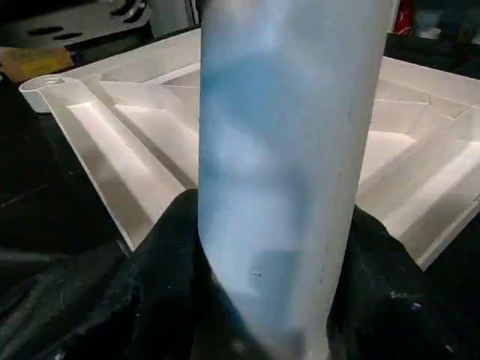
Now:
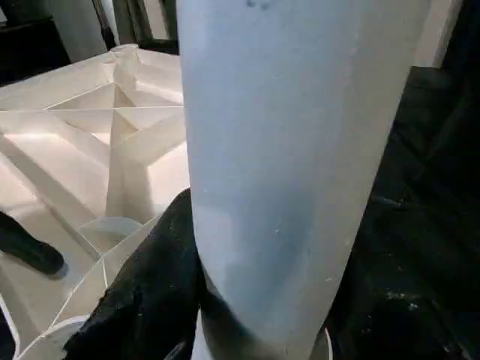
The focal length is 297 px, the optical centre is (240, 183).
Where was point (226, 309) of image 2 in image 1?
on the gripper
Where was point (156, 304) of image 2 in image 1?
on the gripper
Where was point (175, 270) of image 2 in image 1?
on the gripper
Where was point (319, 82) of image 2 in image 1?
out of view
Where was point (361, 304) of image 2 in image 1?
on the gripper
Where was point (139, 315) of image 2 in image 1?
on the gripper
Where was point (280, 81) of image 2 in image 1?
out of view
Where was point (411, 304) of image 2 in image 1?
on the gripper
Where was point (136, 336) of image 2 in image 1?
on the gripper
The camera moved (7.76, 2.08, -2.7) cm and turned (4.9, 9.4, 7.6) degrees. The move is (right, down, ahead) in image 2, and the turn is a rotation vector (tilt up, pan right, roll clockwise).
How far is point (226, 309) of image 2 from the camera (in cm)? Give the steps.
Match in image 1: it moves with the camera, so can't triangulate
Depth ≈ 6.9 cm
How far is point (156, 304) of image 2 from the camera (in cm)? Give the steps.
Match in image 1: it moves with the camera, so can't triangulate
Depth ≈ 5.5 cm
